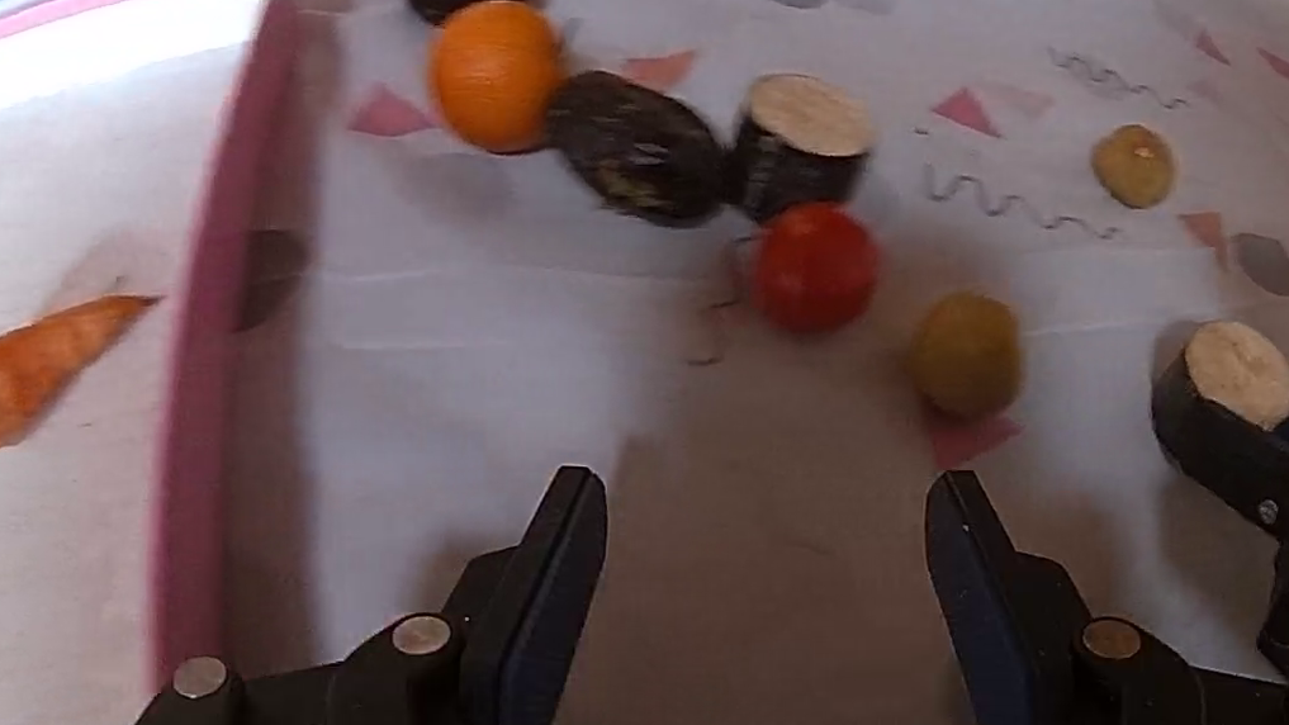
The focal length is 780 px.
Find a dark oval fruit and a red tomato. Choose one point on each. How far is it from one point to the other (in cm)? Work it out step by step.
Dark oval fruit: at (653, 159), depth ≈ 16.5 cm
Red tomato: at (815, 261), depth ≈ 16.8 cm
Difference across the image ≈ 4.1 cm
Depth difference = 16.8 - 16.5 = 0.3 cm
Total distance = √(difference across the image² + depth difference²) = √(4.1² + 0.3²) = 4.1 cm
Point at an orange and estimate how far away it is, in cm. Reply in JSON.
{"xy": [498, 67], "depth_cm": 17.5}
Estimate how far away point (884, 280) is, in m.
0.195
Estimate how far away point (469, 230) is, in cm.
17.5
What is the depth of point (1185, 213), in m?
0.242
